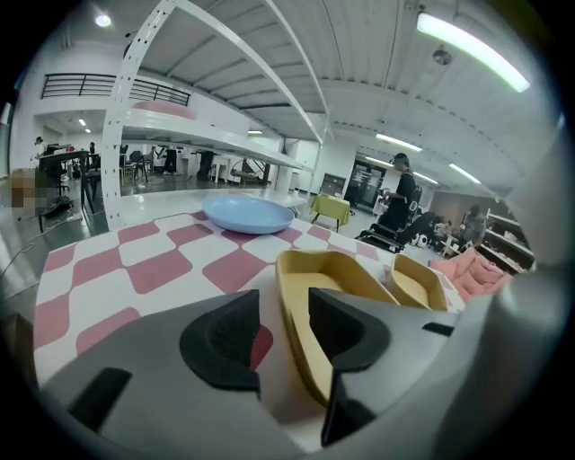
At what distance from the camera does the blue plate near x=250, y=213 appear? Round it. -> About 40 centimetres
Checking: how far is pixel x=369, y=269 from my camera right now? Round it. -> About 26 centimetres
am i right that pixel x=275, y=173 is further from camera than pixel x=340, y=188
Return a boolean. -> False
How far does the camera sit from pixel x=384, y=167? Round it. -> About 432 centimetres
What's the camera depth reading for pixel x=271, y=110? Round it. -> About 96 centimetres
